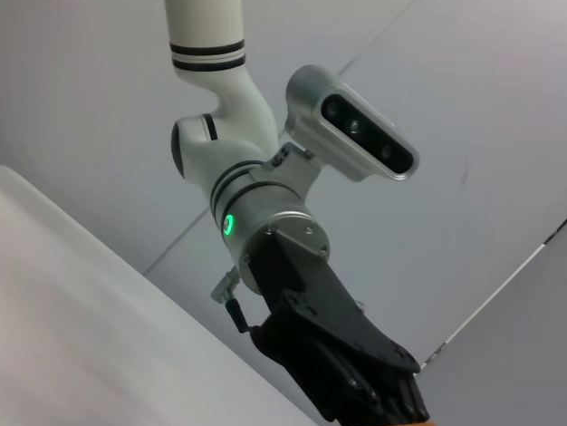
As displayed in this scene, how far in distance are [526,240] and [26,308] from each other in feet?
2.441

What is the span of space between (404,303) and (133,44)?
56.1 centimetres

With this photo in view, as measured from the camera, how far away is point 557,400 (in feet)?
2.306

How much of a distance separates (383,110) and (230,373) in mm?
434

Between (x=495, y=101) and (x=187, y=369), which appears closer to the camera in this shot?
(x=187, y=369)

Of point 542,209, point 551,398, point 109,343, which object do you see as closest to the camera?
point 109,343

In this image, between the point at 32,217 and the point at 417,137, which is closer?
the point at 32,217

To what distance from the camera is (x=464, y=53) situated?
2.639ft

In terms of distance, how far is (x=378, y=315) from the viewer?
0.885 m

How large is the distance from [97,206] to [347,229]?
368 millimetres

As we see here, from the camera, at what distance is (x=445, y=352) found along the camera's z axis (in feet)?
2.978

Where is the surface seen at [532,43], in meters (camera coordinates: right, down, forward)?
(0.372, -0.253, 0.826)

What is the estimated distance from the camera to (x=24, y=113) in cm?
74.1

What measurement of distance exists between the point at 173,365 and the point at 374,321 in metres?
0.375

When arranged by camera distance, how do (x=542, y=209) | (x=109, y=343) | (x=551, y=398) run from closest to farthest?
(x=109, y=343) < (x=551, y=398) < (x=542, y=209)

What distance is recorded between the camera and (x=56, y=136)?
75.4cm

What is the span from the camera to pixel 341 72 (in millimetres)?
780

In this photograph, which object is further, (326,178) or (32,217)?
(326,178)

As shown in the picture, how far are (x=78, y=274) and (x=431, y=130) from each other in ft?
1.738

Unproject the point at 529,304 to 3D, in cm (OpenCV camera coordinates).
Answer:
(37.9, 14.0, 84.9)

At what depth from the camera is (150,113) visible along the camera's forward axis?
76.7 centimetres

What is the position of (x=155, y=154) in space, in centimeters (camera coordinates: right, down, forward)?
(-18.1, -8.3, 78.0)

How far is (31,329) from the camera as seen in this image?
0.462 meters
